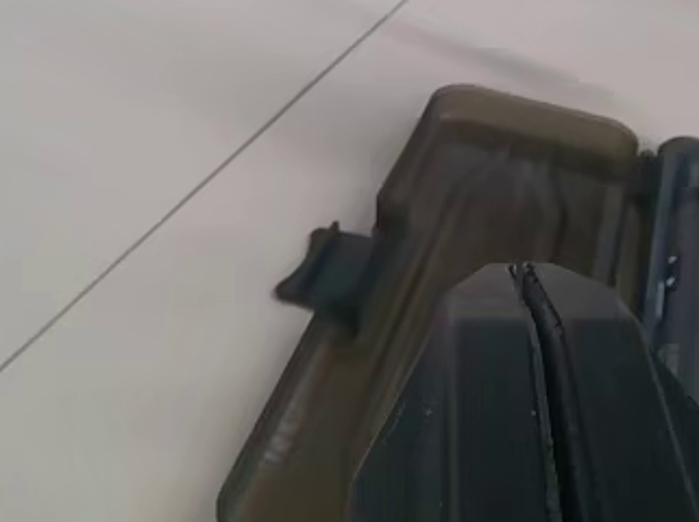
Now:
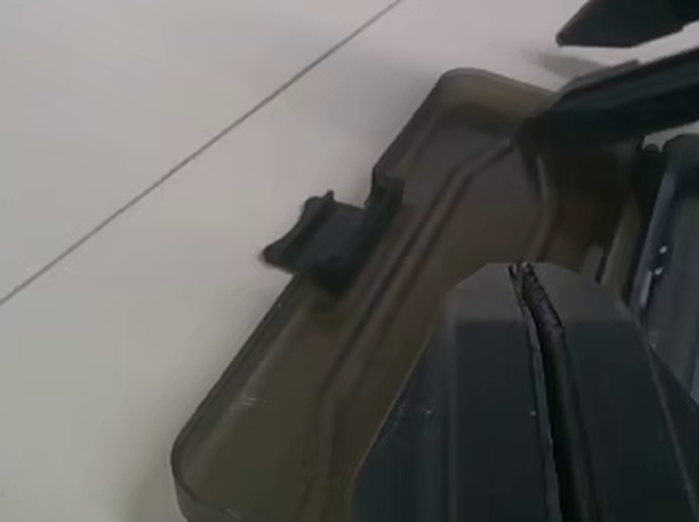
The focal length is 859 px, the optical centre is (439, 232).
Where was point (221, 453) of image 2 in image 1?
[256, 493]
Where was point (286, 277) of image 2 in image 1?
[305, 315]
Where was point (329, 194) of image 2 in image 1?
[335, 225]
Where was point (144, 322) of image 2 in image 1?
[166, 363]
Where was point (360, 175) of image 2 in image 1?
[364, 202]
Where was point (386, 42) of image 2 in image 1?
[379, 60]
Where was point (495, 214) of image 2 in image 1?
[503, 231]
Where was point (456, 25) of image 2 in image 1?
[446, 38]
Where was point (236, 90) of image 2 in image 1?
[235, 118]
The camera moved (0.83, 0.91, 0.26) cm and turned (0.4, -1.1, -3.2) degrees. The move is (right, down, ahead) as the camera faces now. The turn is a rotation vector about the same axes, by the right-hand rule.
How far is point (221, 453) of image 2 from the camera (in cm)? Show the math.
In image 1: (256, 493)
Lens distortion: small
Without the rotation = (256, 493) rotated by (-0.4, 1.1, 3.2) degrees = (258, 488)
Shift in x = 258 - 221 = 37 px
Pixels from centre = 258 - 439 = -181 px
Depth = (focal length * move right - pixels from centre * move ahead) / shift = (859 * 0.83 - (-181) * 0.26) / 37 = (712.97 - (-47.06)) / 37 = 760.03 / 37 = 20.5 cm
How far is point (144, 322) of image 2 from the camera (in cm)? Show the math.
In image 1: (166, 363)
Lens distortion: small
Without the rotation = (166, 363) rotated by (-0.4, 1.1, 3.2) degrees = (177, 353)
Shift in x = 177 - 144 = 33 px
Pixels from centre = 177 - 439 = -262 px
Depth = (focal length * move right - pixels from centre * move ahead) / shift = (859 * 0.83 - (-262) * 0.26) / 33 = (712.97 - (-68.12)) / 33 = 781.09 / 33 = 23.7 cm
